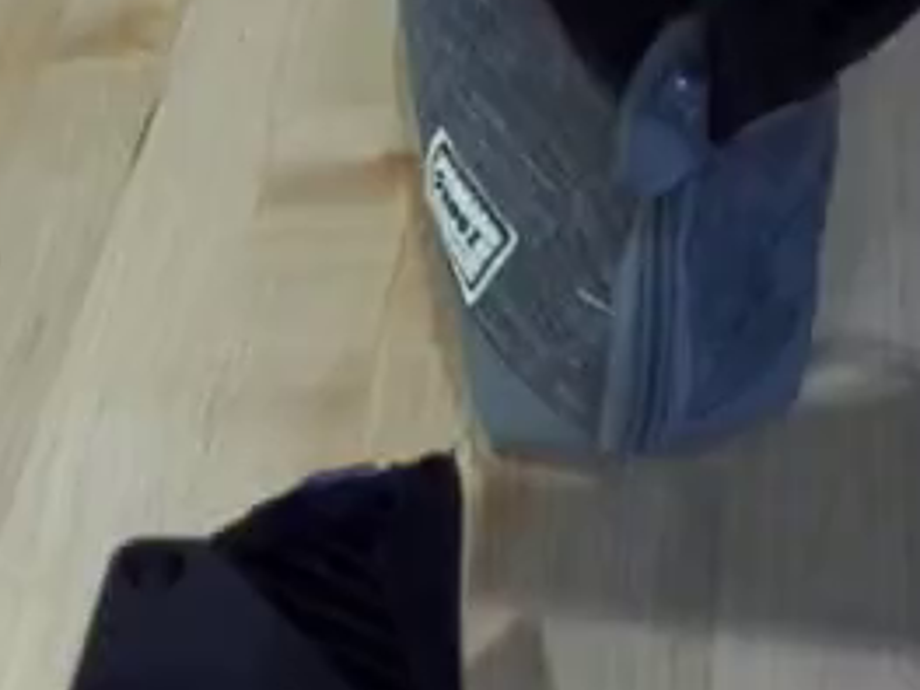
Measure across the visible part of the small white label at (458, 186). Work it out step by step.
Real span ≈ 3.2 cm
Edges: (437, 131), (492, 275)
Span in the image = √((492 − 437)² + (275 − 131)²) = 154 px
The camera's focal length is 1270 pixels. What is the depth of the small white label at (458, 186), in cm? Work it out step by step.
Depth = focal length × real span / span in the image = 1270 × 3.2 / 154 = 26.4 cm
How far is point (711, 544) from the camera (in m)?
0.282
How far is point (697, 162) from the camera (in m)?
0.237
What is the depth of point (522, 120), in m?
0.244
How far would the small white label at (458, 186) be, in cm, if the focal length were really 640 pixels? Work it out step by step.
Depth = focal length × real span / span in the image = 640 × 3.2 / 154 = 13.3 cm
